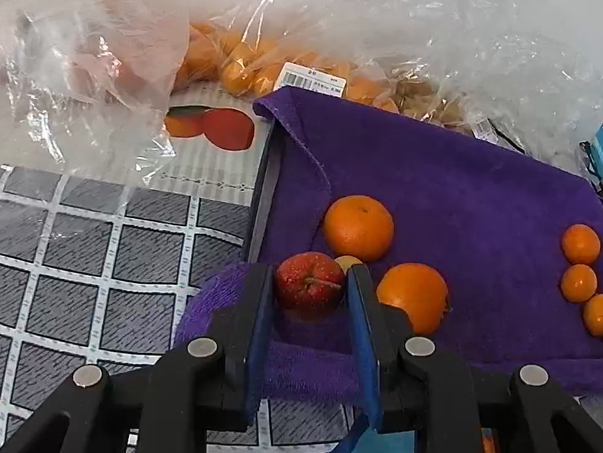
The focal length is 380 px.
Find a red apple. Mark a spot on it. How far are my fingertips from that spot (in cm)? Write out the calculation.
Where the fingertips would meet: pixel (308, 278), depth ≈ 13.1 cm
Red apple: pixel (309, 284), depth ≈ 10.8 cm
Ahead = object depth − fingertip depth = 10.8 − 13.1 = -2.3 cm
Right of the fingertips ≈ 0.0 cm
Down from the fingertips ≈ -0.4 cm
Distance = √(ahead² + right² + down²) = √((-2.3)² + 0.0² + (-0.4)²) = 2.3 cm
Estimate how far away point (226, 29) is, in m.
0.317
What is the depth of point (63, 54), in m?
0.216
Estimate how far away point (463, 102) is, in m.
0.341
